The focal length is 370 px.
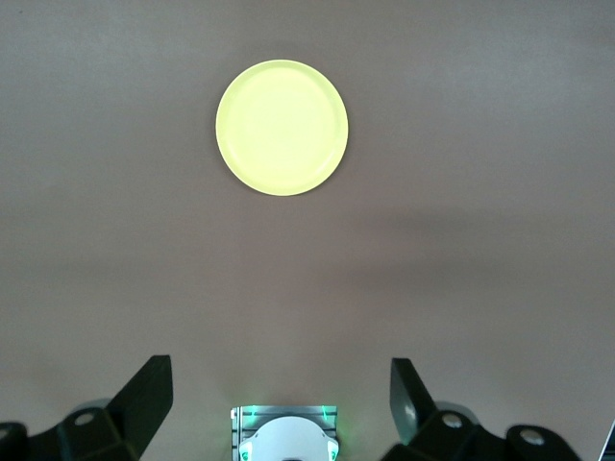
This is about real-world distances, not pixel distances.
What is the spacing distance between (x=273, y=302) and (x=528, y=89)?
504 mm

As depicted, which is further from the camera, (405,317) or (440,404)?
(440,404)

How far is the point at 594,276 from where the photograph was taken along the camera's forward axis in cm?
63.8

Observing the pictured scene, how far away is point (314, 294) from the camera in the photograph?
2.011 ft

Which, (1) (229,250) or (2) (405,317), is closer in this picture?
(1) (229,250)

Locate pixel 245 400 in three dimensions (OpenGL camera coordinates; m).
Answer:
(-0.116, -0.302, -0.665)

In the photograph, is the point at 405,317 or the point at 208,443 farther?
the point at 208,443

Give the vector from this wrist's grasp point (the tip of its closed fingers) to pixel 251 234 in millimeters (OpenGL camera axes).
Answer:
(-80, 55, -413)

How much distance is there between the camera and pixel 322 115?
52.8 centimetres

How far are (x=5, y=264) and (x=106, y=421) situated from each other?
609 mm

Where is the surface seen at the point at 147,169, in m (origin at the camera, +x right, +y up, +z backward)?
(-0.236, 0.091, -0.537)

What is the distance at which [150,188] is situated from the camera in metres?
0.55

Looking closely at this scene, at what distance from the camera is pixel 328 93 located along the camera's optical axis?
20.23 inches

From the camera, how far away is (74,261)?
22.42 inches

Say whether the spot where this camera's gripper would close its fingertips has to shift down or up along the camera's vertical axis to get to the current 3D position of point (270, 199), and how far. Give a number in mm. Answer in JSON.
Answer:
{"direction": "up", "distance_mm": 109}

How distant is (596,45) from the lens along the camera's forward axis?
528 mm

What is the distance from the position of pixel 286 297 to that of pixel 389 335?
0.637ft

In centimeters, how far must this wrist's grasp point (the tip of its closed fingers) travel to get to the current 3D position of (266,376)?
53.1

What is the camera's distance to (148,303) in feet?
1.96

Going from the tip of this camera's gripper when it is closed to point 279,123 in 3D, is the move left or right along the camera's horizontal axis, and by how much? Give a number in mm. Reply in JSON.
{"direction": "left", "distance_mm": 33}

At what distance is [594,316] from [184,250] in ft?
2.37

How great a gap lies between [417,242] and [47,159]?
564 mm

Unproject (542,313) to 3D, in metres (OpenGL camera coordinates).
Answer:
(0.412, -0.145, -0.653)

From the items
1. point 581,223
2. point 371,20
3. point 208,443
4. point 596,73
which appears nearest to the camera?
point 371,20

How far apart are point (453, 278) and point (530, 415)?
1.165 ft

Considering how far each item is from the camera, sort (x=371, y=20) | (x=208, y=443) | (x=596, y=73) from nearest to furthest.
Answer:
(x=371, y=20) < (x=596, y=73) < (x=208, y=443)

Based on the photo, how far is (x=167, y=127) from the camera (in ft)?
1.71
